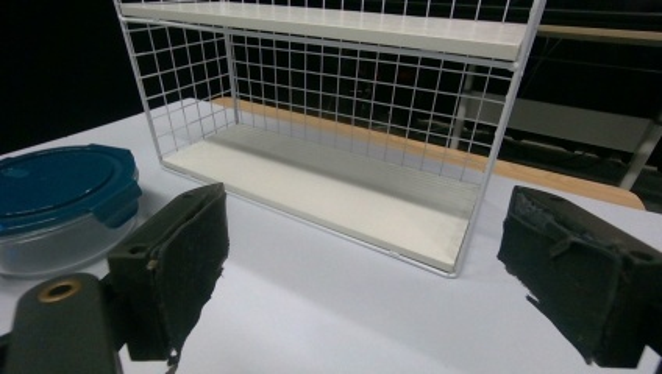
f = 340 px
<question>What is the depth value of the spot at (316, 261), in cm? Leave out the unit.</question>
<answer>32.4</answer>
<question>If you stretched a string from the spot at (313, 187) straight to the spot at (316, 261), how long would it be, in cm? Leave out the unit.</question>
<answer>11.2</answer>
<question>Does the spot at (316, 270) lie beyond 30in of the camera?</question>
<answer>no</answer>
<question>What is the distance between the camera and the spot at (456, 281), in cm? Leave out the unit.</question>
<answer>30.6</answer>
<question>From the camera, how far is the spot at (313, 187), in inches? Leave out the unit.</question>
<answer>16.2</answer>
